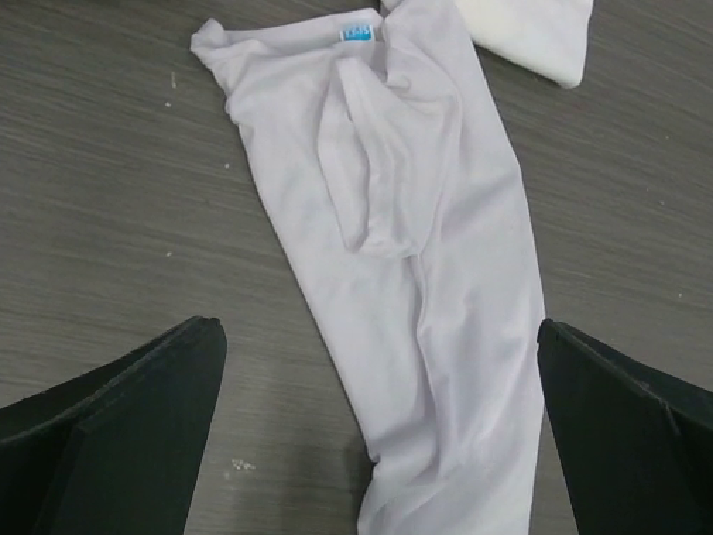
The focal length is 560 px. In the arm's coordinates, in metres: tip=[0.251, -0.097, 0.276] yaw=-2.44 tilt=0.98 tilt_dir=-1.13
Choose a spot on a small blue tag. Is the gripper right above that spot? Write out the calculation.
Small blue tag: pixel (360, 33)
Where the gripper would land: (252, 306)
Offset right in the image ≈ 0.071 m
Offset up in the image ≈ 0.199 m
Image right, in the arm's axes = (cos(yaw), sin(yaw)) = (cos(-2.44), sin(-2.44)) = (-0.764, -0.645)
Image up, in the arm's axes = (-sin(yaw), cos(yaw)) = (0.645, -0.764)
Move = offset right × image right + offset up × image up = 0.071 × (-0.764, -0.645) + 0.199 × (0.645, -0.764) = (0.074, -0.198) m
New position = tip + move = (0.251, -0.097) + (0.074, -0.198) = (0.325, -0.295) m
Distance to move = √(0.074² + (-0.198)²) = 0.211 m
Lined up (within 0.02 m)? 0.211 ≥ 0.02, so no
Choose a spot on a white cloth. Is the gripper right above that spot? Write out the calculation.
White cloth: pixel (383, 161)
Where the gripper would land: (252, 306)
Offset right in the image ≈ 0.089 m
Offset up in the image ≈ 0.105 m
Image right, in the arm's axes = (cos(yaw), sin(yaw)) = (cos(-2.44), sin(-2.44)) = (-0.764, -0.645)
Image up, in the arm's axes = (-sin(yaw), cos(yaw)) = (0.645, -0.764)
Move = offset right × image right + offset up × image up = 0.089 × (-0.764, -0.645) + 0.105 × (0.645, -0.764) = (0.000, -0.138) m
New position = tip + move = (0.251, -0.097) + (0.000, -0.138) = (0.251, -0.235) m
Distance to move = √(0.000² + (-0.138)²) = 0.138 m
Lined up (within 0.02 m)? 0.138 ≥ 0.02, so no
